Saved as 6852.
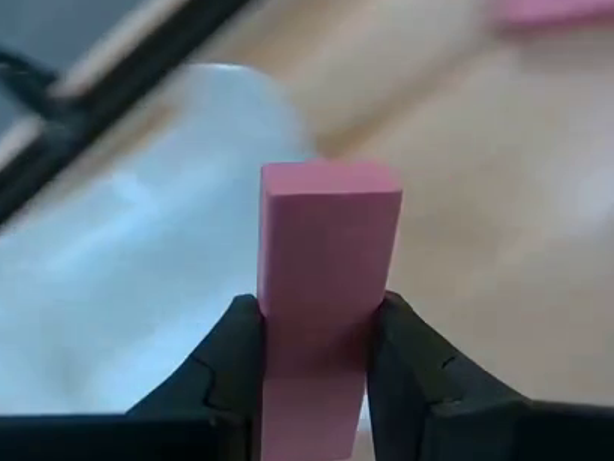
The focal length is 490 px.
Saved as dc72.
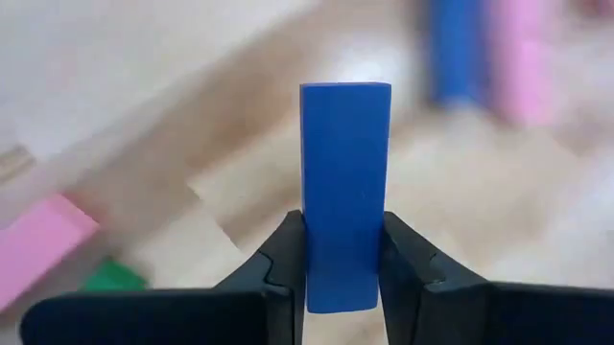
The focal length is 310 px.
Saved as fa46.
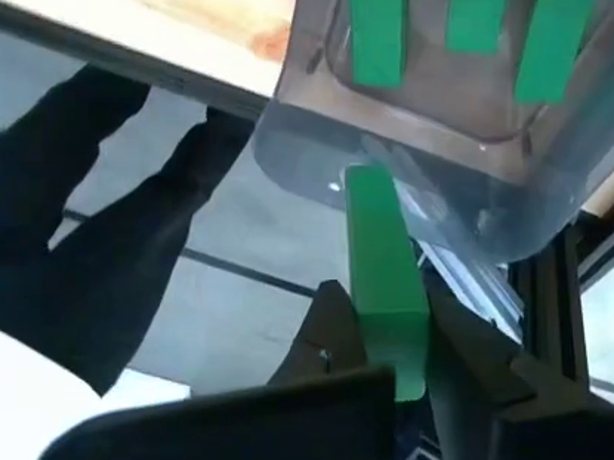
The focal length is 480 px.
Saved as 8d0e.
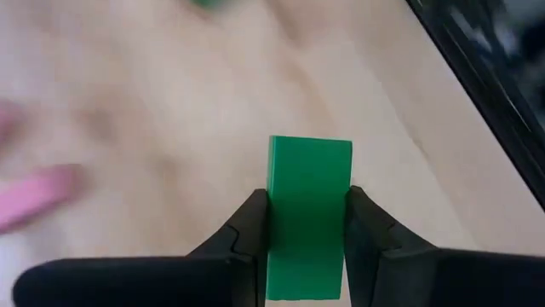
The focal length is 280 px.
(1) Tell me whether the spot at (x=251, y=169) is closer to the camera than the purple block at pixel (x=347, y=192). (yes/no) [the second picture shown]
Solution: No.
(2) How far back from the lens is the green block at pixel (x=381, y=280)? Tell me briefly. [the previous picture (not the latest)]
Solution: Around 10.5 centimetres.
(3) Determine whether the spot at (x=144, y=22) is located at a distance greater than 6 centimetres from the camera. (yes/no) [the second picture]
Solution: Yes.
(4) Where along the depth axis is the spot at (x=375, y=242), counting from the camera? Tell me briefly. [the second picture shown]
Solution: Approximately 9.0 centimetres.
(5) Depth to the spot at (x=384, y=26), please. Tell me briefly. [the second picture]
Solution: 16.6 centimetres from the camera.
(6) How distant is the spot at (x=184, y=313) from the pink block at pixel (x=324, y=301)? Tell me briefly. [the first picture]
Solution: I get 18.3 centimetres.
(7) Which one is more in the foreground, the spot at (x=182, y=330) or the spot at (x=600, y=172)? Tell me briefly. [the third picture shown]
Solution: Going with the spot at (x=600, y=172).
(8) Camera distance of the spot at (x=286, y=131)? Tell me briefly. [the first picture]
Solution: The spot at (x=286, y=131) sits about 24.6 centimetres away.
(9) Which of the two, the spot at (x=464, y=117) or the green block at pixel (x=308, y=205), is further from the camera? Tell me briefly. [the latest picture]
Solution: The spot at (x=464, y=117) is further away.
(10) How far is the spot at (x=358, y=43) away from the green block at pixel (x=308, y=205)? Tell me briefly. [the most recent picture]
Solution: Just about 15.5 centimetres.
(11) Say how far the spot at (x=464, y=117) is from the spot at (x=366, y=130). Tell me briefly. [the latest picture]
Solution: The distance is about 7.0 centimetres.
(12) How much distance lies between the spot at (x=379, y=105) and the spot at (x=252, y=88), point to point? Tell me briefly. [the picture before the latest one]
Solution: About 8.0 centimetres.
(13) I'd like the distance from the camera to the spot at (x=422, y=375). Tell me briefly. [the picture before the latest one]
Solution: About 9.8 centimetres from the camera.
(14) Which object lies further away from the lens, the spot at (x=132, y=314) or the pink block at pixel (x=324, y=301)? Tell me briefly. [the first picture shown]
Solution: It would be the spot at (x=132, y=314).
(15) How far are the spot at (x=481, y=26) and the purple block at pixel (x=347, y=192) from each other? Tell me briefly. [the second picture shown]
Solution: Close to 14.5 centimetres.
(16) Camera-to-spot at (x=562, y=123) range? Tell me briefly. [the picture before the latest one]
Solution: The camera is 23.5 centimetres from the spot at (x=562, y=123).
